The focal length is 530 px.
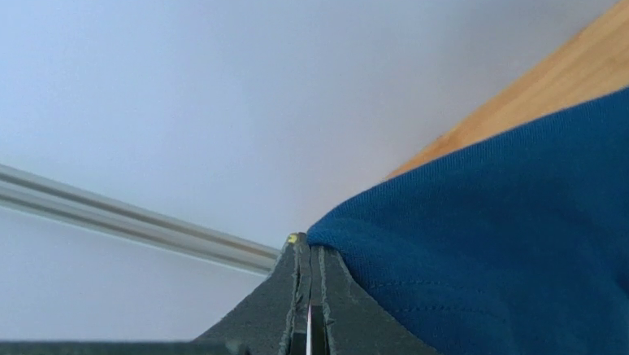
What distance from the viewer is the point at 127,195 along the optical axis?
64.4 cm

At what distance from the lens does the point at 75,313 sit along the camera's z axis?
560 mm

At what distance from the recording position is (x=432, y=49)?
56.7 centimetres

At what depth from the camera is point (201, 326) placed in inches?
26.26

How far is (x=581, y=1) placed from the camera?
1.829ft

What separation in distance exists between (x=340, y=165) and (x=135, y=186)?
10.12 inches

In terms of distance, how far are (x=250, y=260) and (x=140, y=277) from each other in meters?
0.18

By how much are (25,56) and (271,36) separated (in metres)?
0.22

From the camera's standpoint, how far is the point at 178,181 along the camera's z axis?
0.64m

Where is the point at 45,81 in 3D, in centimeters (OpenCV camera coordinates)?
(-25.3, -9.0, 49.3)

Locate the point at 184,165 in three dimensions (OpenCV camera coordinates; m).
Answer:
(-0.154, -0.014, 0.625)

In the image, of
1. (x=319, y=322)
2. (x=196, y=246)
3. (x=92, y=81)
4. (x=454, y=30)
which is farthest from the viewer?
(x=196, y=246)

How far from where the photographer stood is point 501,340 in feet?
0.51

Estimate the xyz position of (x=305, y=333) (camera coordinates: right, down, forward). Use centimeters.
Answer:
(-0.1, 2.5, 8.3)

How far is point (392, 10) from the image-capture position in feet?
1.70

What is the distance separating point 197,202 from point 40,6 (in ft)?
1.02

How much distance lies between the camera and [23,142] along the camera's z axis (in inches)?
21.33

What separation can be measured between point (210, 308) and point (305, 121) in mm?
280

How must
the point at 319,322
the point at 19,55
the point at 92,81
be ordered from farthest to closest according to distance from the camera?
the point at 92,81 → the point at 19,55 → the point at 319,322

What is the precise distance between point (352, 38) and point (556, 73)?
0.800 ft

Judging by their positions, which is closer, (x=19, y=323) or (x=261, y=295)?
(x=261, y=295)

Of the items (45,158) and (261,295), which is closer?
(261,295)

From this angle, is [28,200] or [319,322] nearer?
[319,322]
